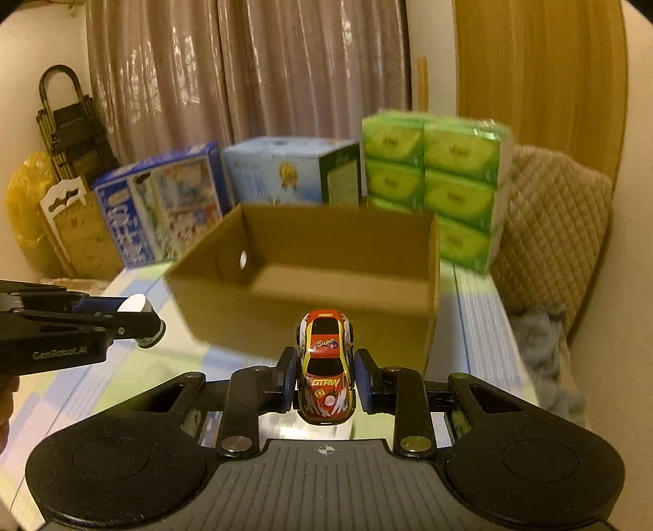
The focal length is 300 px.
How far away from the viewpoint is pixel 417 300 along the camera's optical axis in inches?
18.24

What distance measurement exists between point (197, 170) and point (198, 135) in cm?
115.8

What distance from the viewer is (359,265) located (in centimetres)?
51.3

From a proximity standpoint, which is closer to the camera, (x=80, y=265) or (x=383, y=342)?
(x=383, y=342)

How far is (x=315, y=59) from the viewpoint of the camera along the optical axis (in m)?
1.11

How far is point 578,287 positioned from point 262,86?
1.47 meters

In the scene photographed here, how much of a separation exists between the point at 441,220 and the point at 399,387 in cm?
46.8

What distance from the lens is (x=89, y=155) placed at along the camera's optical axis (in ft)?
4.45

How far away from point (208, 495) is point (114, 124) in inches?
84.77

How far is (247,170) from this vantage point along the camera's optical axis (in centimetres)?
56.5

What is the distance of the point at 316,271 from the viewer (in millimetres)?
545

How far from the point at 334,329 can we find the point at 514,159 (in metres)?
0.62

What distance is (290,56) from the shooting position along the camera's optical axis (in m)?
1.14

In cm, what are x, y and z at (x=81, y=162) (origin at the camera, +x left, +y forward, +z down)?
(147.7, 128.9, -72.2)

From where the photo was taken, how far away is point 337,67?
1118mm

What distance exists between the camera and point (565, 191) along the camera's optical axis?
51.7 cm

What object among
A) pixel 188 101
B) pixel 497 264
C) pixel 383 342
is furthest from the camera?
pixel 188 101

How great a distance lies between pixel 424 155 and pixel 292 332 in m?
0.35

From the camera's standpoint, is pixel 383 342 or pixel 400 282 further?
pixel 400 282

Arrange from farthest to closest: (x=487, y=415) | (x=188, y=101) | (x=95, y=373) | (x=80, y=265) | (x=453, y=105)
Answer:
(x=188, y=101) → (x=80, y=265) → (x=453, y=105) → (x=95, y=373) → (x=487, y=415)

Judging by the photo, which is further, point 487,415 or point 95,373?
point 95,373

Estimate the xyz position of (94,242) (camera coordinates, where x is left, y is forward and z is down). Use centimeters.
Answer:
(99.5, 102.3, -17.4)

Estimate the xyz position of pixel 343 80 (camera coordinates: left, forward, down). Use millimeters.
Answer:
(-74, 1149, -903)
